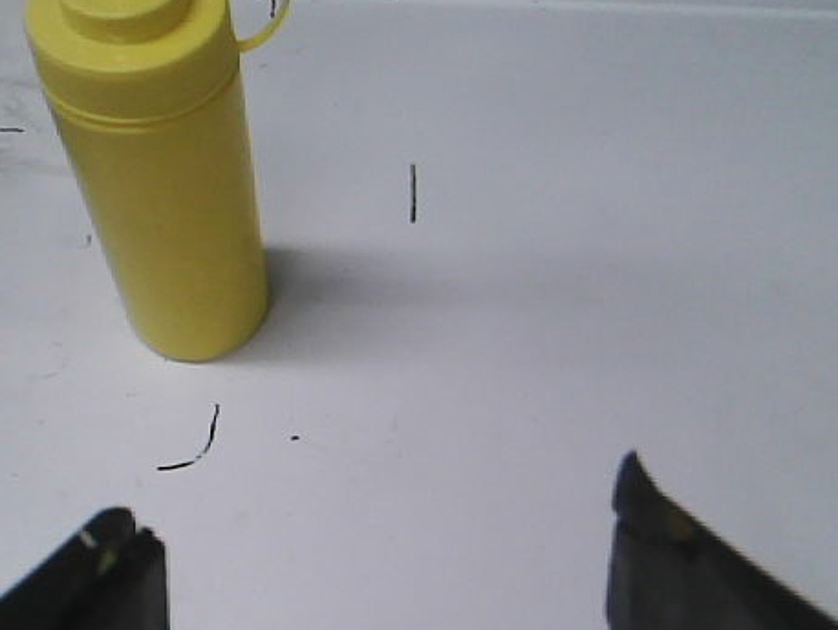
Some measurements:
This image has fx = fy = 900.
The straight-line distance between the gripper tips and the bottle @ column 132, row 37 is 19.4 centimeters.
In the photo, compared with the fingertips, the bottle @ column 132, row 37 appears higher.
